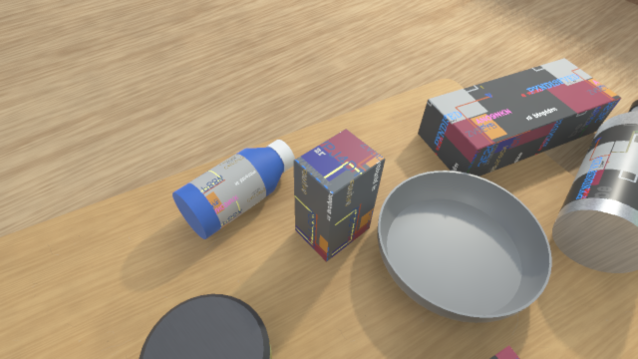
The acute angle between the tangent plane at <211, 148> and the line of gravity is 90 deg.
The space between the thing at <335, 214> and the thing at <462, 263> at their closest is 6 mm.
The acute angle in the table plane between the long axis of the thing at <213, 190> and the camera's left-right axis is 45 deg.
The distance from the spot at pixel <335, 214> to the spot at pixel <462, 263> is 129 mm.
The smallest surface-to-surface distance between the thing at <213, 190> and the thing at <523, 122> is 149 mm.
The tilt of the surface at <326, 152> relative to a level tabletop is 0 deg.
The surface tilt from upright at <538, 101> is 90 deg.
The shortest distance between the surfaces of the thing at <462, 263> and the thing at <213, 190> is 94 mm.
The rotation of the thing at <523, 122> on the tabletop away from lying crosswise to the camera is 25 deg.
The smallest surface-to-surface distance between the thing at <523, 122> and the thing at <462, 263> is 15 mm.
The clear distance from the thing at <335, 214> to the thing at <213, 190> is 37 mm.
